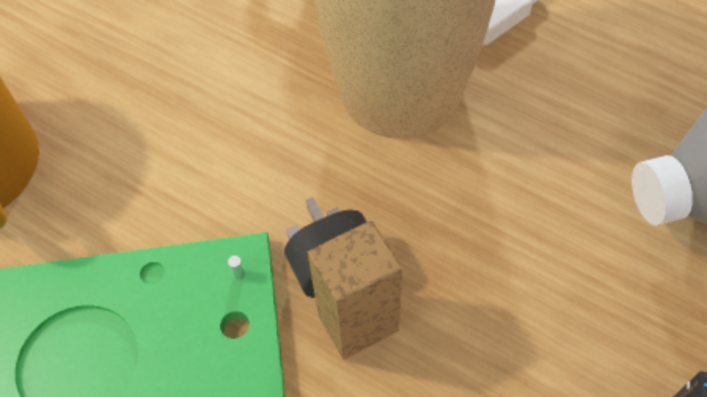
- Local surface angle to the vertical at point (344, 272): 90°
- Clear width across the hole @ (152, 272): 1.2 centimetres
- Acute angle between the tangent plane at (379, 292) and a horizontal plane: 90°
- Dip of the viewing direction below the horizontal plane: 59°
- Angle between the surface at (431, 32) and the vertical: 3°
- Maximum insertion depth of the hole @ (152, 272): 0.3 centimetres
